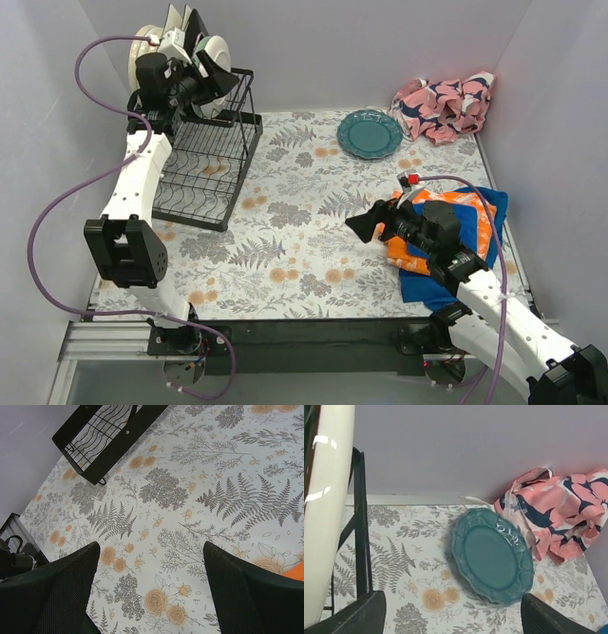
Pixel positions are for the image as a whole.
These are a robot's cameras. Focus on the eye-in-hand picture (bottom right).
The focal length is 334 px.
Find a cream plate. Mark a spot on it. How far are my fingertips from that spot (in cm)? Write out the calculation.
Where the fingertips would meet: pixel (450, 598), depth ≈ 14.9 cm
Cream plate: pixel (329, 478), depth ≈ 11.4 cm
Ahead = object depth - fingertip depth = 11.4 - 14.9 = -3.5 cm
Right of the fingertips ≈ -4.1 cm
Down from the fingertips ≈ -4.5 cm
Distance = √(ahead² + right² + down²) = √((-3.5)² + (-4.1)² + (-4.5)²) = 7.0 cm
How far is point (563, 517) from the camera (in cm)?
74.3
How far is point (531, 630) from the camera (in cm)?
12.6
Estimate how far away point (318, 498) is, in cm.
11.1
